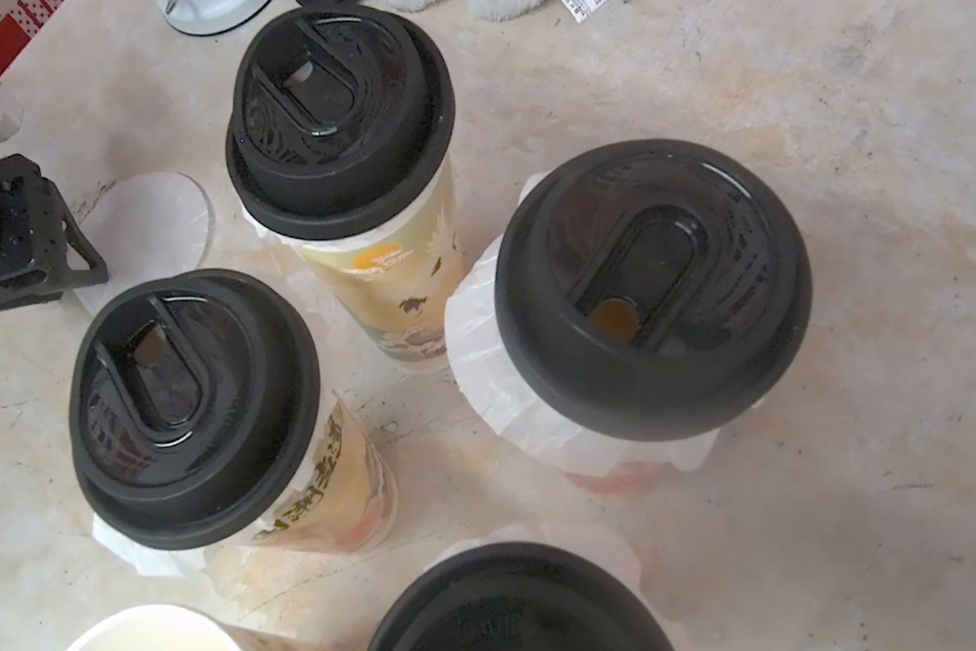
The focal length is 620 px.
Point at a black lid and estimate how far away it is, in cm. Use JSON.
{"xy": [655, 281], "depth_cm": 17.6}
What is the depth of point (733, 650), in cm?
30.8
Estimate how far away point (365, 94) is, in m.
0.220
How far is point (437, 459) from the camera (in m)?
0.370
